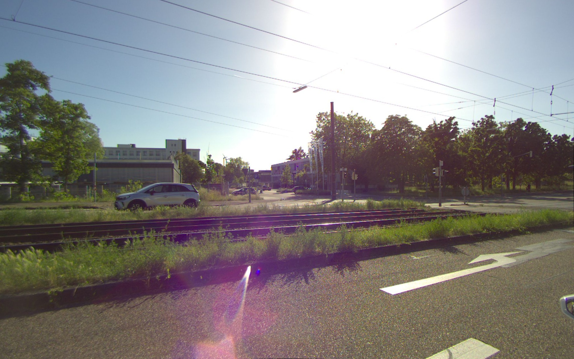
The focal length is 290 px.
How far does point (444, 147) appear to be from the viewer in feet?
144

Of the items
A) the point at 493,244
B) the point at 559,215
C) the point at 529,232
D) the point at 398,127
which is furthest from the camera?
the point at 398,127

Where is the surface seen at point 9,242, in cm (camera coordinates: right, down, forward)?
(-647, 135, 680)

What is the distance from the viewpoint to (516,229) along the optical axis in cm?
952

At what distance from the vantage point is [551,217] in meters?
11.4

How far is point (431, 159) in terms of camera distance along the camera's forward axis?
49335mm

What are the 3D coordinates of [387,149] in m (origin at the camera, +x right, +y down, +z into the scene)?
(15.79, -4.98, 47.29)

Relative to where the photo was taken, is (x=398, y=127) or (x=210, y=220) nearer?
(x=210, y=220)

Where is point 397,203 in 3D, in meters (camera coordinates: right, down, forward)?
(6.92, 1.34, 18.84)

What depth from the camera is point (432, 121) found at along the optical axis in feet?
153

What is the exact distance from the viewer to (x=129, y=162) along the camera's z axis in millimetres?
42329

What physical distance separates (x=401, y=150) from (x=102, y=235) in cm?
4431

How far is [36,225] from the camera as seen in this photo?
8.73 metres

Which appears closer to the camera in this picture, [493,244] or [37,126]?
[493,244]

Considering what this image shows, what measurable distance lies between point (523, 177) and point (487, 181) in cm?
786

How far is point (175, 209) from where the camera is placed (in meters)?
12.1

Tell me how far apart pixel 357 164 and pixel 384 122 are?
11.4 m

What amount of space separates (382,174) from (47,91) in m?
42.9

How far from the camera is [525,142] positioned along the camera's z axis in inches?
2214

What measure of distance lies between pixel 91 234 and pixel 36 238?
1.11 meters

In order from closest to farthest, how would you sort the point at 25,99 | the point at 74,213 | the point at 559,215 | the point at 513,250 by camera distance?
1. the point at 513,250
2. the point at 74,213
3. the point at 559,215
4. the point at 25,99

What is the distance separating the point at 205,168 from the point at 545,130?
74.4m

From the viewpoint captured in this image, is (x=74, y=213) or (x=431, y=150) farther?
(x=431, y=150)
